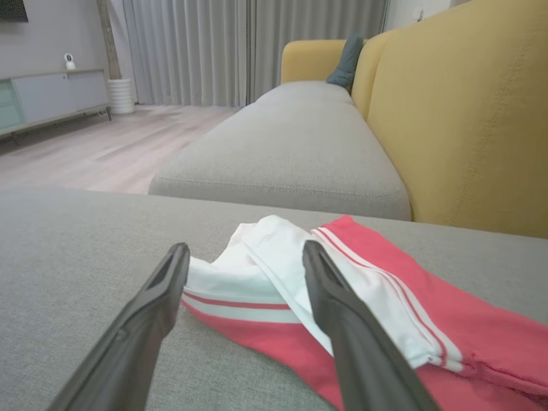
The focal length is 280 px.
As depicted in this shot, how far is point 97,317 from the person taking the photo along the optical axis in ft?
0.643

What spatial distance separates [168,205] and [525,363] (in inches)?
15.15

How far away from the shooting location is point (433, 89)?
60.6 cm

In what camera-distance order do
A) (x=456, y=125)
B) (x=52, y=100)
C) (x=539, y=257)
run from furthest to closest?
(x=52, y=100), (x=456, y=125), (x=539, y=257)

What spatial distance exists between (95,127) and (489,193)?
9.987ft

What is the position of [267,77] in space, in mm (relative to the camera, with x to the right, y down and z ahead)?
(-90, -1548, 3544)

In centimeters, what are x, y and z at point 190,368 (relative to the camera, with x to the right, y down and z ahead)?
(-5.3, 10.4, 16.7)

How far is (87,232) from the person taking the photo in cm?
30.4

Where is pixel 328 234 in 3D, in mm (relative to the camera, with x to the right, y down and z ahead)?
(53, 29, 284)

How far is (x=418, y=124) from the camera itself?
2.161ft

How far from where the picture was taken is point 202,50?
348.8cm

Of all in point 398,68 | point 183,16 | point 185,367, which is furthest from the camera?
point 183,16

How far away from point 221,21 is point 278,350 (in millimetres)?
3901

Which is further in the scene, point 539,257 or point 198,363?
point 539,257

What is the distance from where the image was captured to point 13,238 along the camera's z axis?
0.289 metres

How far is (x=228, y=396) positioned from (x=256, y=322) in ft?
0.151

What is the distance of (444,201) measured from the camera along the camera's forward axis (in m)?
0.508

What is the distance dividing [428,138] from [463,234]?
11.49 inches

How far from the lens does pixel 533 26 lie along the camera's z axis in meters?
0.382

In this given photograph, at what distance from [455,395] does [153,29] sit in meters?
4.332

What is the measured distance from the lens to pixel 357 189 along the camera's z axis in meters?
0.558

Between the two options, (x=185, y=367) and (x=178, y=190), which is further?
(x=178, y=190)

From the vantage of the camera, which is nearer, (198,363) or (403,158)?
(198,363)
